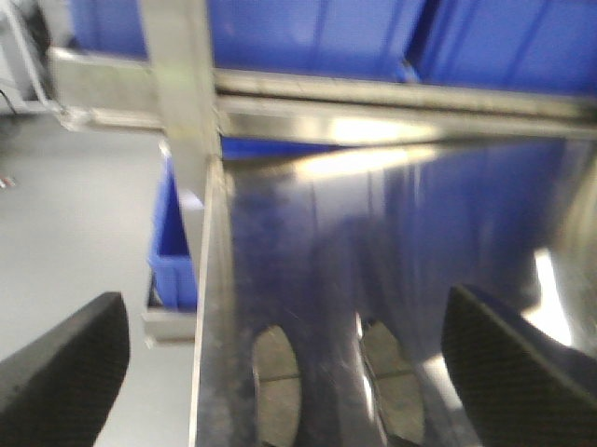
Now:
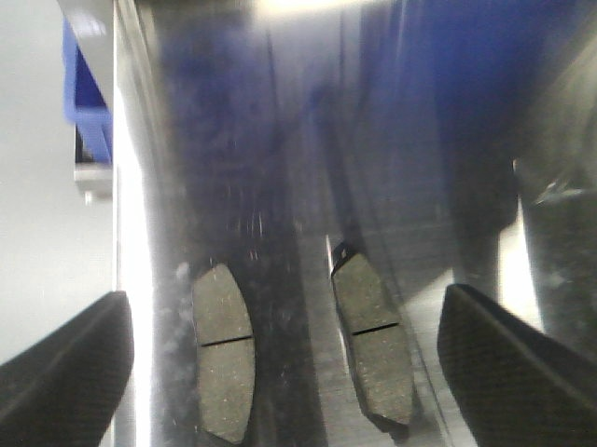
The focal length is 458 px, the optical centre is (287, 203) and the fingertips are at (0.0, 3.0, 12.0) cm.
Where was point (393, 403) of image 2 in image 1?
[408, 428]
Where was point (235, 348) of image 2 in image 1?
[286, 383]
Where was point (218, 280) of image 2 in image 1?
[274, 336]
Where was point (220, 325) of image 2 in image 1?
[275, 367]
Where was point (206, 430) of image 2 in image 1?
[263, 441]
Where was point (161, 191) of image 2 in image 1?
[234, 280]
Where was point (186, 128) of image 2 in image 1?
[253, 242]
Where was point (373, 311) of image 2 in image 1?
[391, 361]
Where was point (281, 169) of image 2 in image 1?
[321, 267]
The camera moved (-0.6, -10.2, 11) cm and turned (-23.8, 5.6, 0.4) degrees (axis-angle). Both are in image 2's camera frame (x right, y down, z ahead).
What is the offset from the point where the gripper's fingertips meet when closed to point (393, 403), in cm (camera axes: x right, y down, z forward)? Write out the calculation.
Same point in image 1: (408, 428)
Lens distortion: small
Without the rotation = (408, 428) rotated by (23.8, -5.6, -0.4) degrees = (352, 219)
Parallax in y = 219 - 403 = -184 px
Pixels from centre = 219 - 203 = 16 px
Depth = (focal length * move down - pixels from centre * move ahead) / parallax = (458 * (-10.2) - 16 * 11) / (-184) = (-4671.6 - 176) / (-184) = -4847.6 / (-184) = 26.3 cm
Right of the camera = (x - centre x) * depth / focal length = (393 - 287) * 26.3 / 458 = 6.1 cm
Down from the camera = (y - centre y) * depth / focal length = (403 - 203) * 26.3 / 458 = 11.5 cm
From the fingertips = (right, down, depth) - fingertips = (6.1, 11.5, 26.3) - (0.0, 3.0, 12.0) = (6.1, 8.5, 14.3) cm
Would the fingertips close on that exact spot? no
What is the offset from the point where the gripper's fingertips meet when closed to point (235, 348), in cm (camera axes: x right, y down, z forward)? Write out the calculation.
Same point in image 1: (286, 383)
Lens distortion: small
Without the rotation = (286, 383) rotated by (23.8, -5.6, -0.4) degrees = (243, 185)
Parallax in y = 185 - 348 = -163 px
Pixels from centre = 185 - 203 = -18 px
Depth = (focal length * move down - pixels from centre * move ahead) / parallax = (458 * (-10.2) - (-18) * 11) / (-163) = (-4671.6 - (-198)) / (-163) = -4473.6 / (-163) = 27.4 cm
Right of the camera = (x - centre x) * depth / focal length = (235 - 287) * 27.4 / 458 = -3.1 cm
Down from the camera = (y - centre y) * depth / focal length = (348 - 203) * 27.4 / 458 = 8.7 cm
From the fingertips = (right, down, depth) - fingertips = (-3.1, 8.7, 27.4) - (0.0, 3.0, 12.0) = (-3.1, 5.7, 15.4) cm
Would the fingertips close on that exact spot? no
